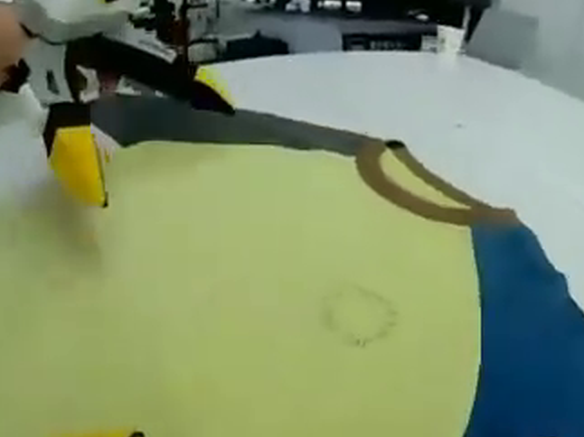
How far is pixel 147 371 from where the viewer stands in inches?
5.63

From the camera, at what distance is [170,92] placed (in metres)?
0.288

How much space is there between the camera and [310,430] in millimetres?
119

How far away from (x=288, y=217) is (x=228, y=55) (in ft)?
9.127

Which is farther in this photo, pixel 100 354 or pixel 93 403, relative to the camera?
pixel 100 354

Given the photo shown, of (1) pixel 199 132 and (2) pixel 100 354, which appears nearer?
(2) pixel 100 354

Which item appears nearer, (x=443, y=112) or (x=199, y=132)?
(x=199, y=132)

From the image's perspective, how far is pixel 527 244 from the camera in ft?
0.678

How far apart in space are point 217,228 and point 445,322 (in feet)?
0.452

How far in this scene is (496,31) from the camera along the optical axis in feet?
6.138

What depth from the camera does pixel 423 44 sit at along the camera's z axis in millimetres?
2155

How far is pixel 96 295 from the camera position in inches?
7.17

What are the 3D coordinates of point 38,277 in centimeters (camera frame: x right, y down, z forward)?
(-15.6, 3.0, 19.5)

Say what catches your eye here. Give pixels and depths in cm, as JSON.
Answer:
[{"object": "collar", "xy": [425, 188], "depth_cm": 26.1}, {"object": "blue sleeve", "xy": [543, 374], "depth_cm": 12.9}]

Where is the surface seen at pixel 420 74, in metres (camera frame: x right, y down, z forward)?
(0.221, -0.263, 0.624)

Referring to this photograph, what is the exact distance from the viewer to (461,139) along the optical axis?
357 millimetres

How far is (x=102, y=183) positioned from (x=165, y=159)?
129 mm

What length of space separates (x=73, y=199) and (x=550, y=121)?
59.9 cm
